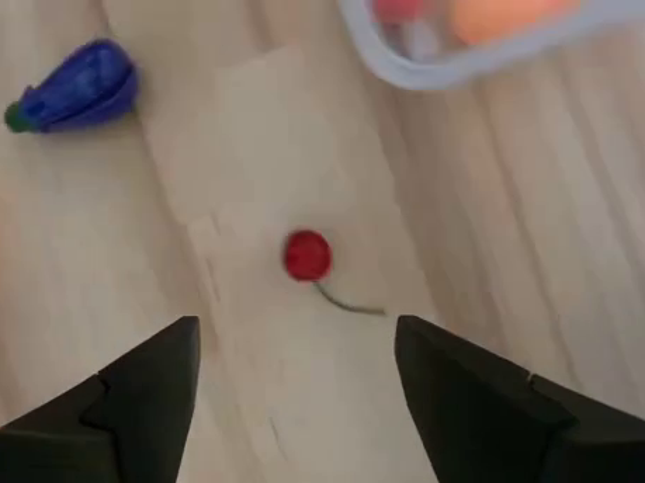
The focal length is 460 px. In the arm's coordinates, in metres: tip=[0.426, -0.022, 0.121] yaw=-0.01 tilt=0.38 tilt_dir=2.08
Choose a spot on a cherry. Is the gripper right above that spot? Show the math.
Cherry: pixel (305, 256)
Going straight down, the gripper lands at: (333, 284)
Offset right in the picture ~ -0.013 m
Offset up in the picture ~ 0.015 m
Picture right, in the arm's axes = (cos(yaw), sin(yaw)) = (cos(-0.01), sin(-0.01)) = (1.000, -0.010)
Picture up, in the arm's axes = (-sin(yaw), cos(yaw)) = (0.010, 1.000)
Move = offset right * picture right + offset up * picture up = -0.013 * (1.000, -0.010) + 0.015 * (0.010, 1.000) = (-0.013, 0.015) m
New position = tip + move = (0.426, -0.022) + (-0.013, 0.015) = (0.413, -0.007) m
Distance to move = sqrt((-0.013)**2 + 0.015**2) = 0.01985 m
Lined up (within 0.02 m)? 0.01985 < 0.02, so yes
